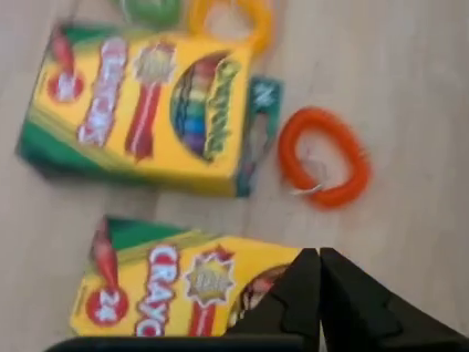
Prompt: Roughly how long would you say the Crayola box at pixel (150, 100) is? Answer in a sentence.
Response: It comes to about 121 millimeters.

